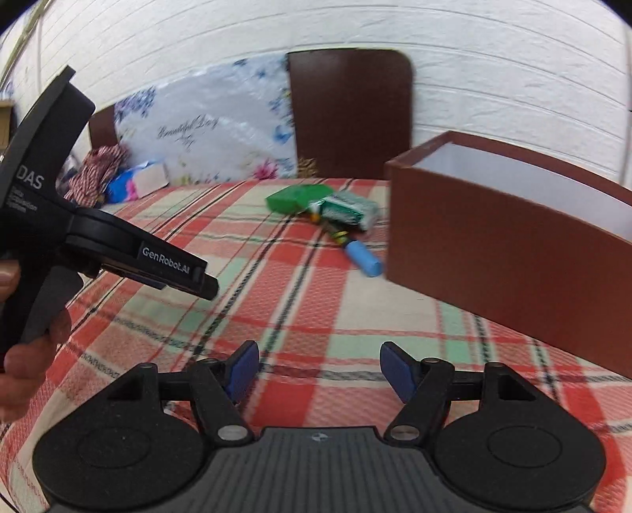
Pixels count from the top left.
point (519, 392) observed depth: 6.8 cm.
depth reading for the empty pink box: Not visible.
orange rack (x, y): No orange rack in this image.
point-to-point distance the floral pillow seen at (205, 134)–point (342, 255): 42.2 cm.
